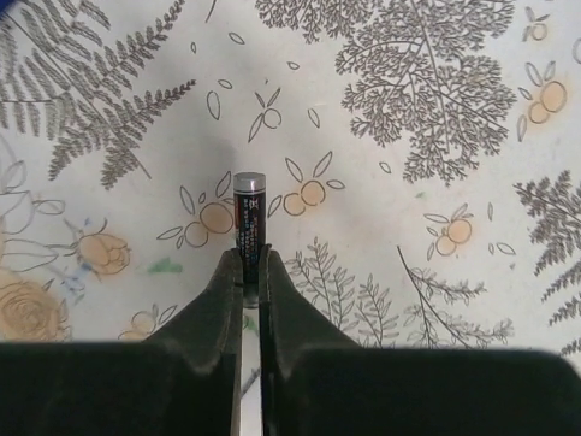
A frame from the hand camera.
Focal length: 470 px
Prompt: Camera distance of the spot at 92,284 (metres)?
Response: 0.174 m.

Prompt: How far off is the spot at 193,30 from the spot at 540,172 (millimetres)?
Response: It's about 140 mm.

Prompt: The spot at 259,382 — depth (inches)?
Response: It's roughly 7.8 in from the lens.

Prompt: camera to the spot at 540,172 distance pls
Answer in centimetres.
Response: 18.7 cm.

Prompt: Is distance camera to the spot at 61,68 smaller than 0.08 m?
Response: no

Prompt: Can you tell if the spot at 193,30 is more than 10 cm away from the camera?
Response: yes

